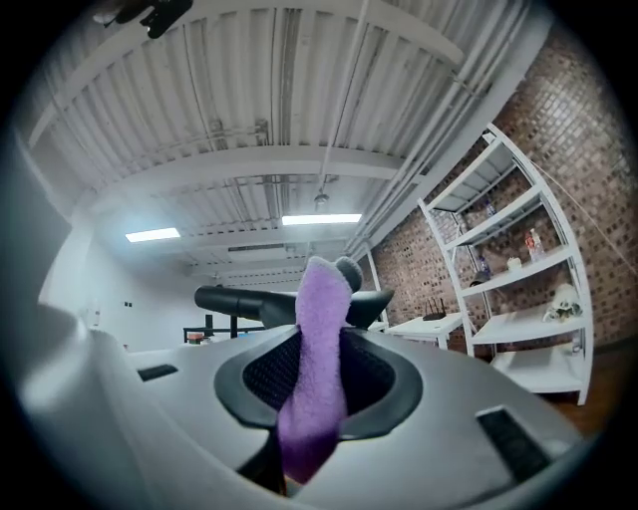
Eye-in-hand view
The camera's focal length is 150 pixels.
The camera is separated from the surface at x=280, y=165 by 1.48 metres.
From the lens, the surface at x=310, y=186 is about 2.25 metres away.
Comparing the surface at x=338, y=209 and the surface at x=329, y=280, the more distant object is the surface at x=338, y=209.
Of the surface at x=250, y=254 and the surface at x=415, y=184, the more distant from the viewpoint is the surface at x=250, y=254.
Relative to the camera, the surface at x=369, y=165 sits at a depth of 1.60 metres.
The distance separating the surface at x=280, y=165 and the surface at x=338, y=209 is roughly 1.61 metres.
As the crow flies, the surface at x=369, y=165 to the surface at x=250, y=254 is 3.10 metres.
